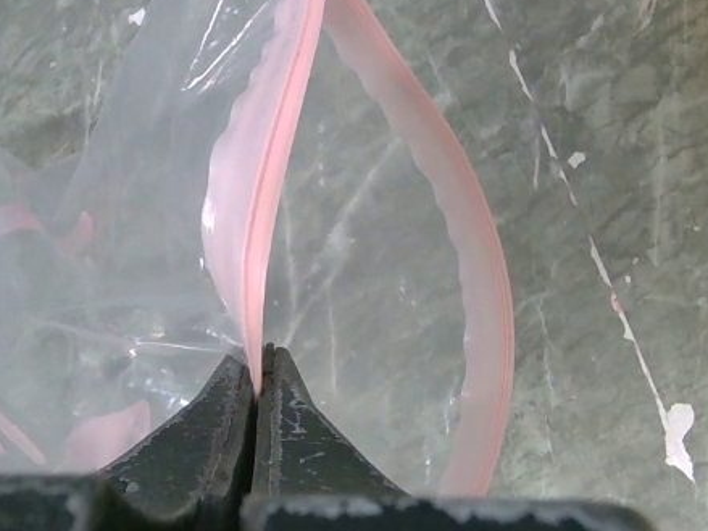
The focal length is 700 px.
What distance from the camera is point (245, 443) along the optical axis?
9.5 cm

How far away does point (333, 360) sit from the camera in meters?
0.36

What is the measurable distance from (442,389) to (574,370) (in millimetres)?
61

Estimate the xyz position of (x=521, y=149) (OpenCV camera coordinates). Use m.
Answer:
(0.080, -0.056, 0.345)

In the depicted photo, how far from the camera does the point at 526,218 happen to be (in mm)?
341

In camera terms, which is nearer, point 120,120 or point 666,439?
point 666,439

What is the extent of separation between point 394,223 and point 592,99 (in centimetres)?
11.0

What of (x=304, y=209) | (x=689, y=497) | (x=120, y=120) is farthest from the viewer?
(x=120, y=120)

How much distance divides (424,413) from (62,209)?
0.24 metres

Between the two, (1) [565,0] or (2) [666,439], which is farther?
(1) [565,0]

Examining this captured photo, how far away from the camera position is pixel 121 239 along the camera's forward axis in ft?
1.25

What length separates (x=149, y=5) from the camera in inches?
15.84

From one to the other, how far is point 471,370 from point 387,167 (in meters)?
0.11

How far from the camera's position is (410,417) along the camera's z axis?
0.35 m

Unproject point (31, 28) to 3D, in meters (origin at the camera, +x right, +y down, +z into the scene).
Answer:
(-0.203, -0.149, 0.422)

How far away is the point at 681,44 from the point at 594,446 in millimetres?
188

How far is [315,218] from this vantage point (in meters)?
0.37

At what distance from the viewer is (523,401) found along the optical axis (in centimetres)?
33.5

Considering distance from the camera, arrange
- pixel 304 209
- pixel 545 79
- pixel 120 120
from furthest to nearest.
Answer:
1. pixel 120 120
2. pixel 304 209
3. pixel 545 79

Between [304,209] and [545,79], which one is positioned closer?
[545,79]

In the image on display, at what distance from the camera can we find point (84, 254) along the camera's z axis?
0.39 m

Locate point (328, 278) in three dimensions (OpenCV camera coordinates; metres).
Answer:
(-0.014, 0.007, 0.362)

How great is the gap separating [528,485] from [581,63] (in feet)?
0.66
